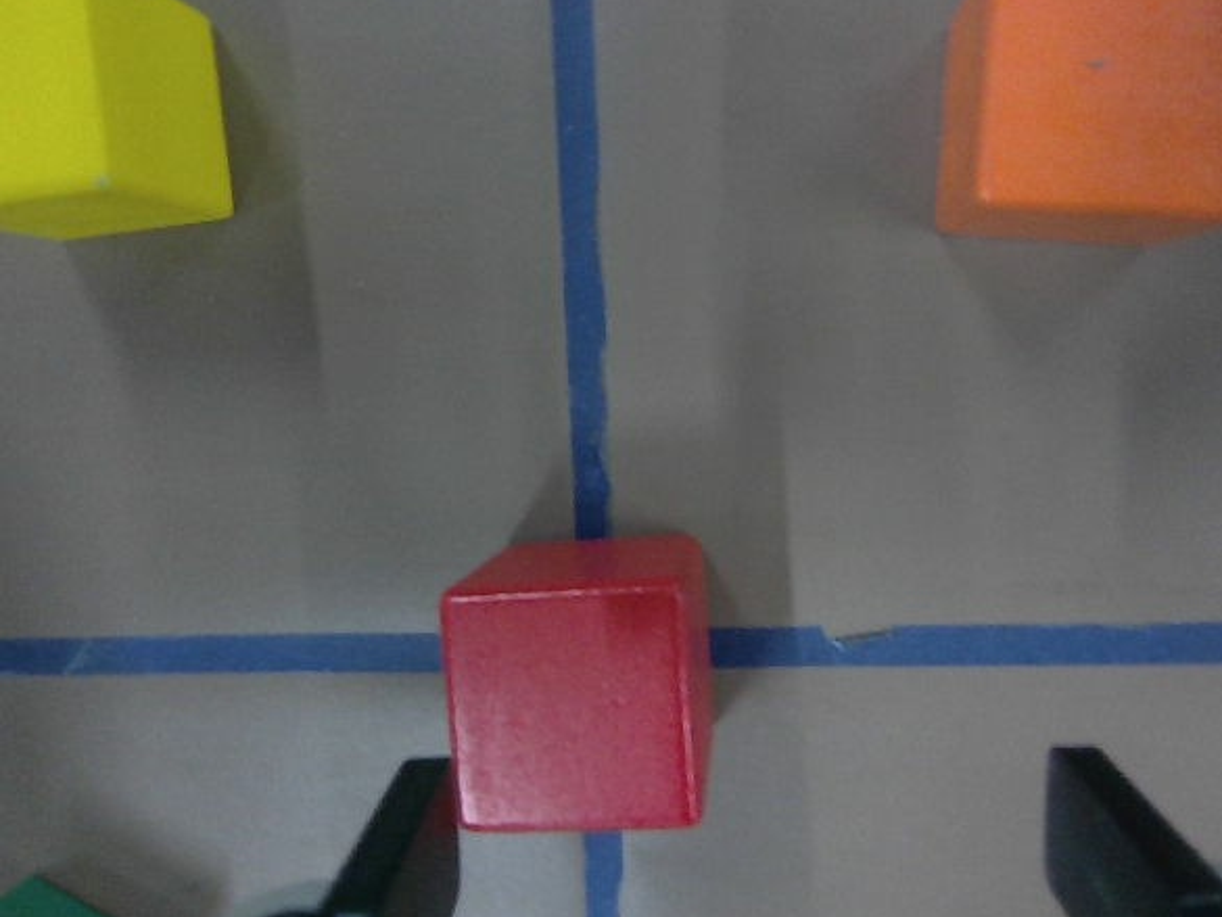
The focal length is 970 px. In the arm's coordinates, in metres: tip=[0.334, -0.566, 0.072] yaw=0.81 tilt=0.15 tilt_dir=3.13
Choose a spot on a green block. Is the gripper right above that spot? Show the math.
Green block: at (34, 895)
Spot straight below the gripper: (755, 661)
Offset right in the picture ~ -0.189 m
Offset up in the picture ~ -0.061 m
Picture right, in the arm's axes = (cos(yaw), sin(yaw)) = (cos(0.81), sin(0.81)) = (0.689, 0.724)
Picture up, in the arm's axes = (-sin(yaw), cos(yaw)) = (-0.724, 0.689)
Move = offset right * picture right + offset up * picture up = -0.189 * (0.689, 0.724) + (-0.061) * (-0.724, 0.689) = (-0.086, -0.179) m
New position = tip + move = (0.334, -0.566) + (-0.086, -0.179) = (0.248, -0.745) m
Distance to move = sqrt((-0.086)**2 + (-0.179)**2) = 0.199 m
Lined up (within 0.02 m)? 0.199 >= 0.02, so no
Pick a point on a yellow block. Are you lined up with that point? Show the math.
Yellow block: at (113, 147)
Spot straight below the gripper: (755, 661)
Offset right in the picture ~ -0.124 m
Offset up in the picture ~ 0.117 m
Picture right, in the arm's axes = (cos(yaw), sin(yaw)) = (cos(0.81), sin(0.81)) = (0.689, 0.724)
Picture up, in the arm's axes = (-sin(yaw), cos(yaw)) = (-0.724, 0.689)
Move = offset right * picture right + offset up * picture up = -0.124 * (0.689, 0.724) + 0.117 * (-0.724, 0.689) = (-0.170, -0.009) m
New position = tip + move = (0.334, -0.566) + (-0.170, -0.009) = (0.164, -0.575) m
Distance to move = sqrt((-0.170)**2 + (-0.009)**2) = 0.170 m
Lined up (within 0.02 m)? 0.170 >= 0.02, so no
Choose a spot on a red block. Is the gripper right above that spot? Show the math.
Red block: at (577, 642)
Spot straight below the gripper: (755, 661)
Offset right in the picture ~ -0.032 m
Offset up in the picture ~ 0.016 m
Picture right, in the arm's axes = (cos(yaw), sin(yaw)) = (cos(0.81), sin(0.81)) = (0.689, 0.724)
Picture up, in the arm's axes = (-sin(yaw), cos(yaw)) = (-0.724, 0.689)
Move = offset right * picture right + offset up * picture up = -0.032 * (0.689, 0.724) + 0.016 * (-0.724, 0.689) = (-0.034, -0.012) m
New position = tip + move = (0.334, -0.566) + (-0.034, -0.012) = (0.300, -0.578) m
Distance to move = sqrt((-0.034)**2 + (-0.012)**2) = 0.036 m
Lined up (within 0.02 m)? 0.036 >= 0.02, so no
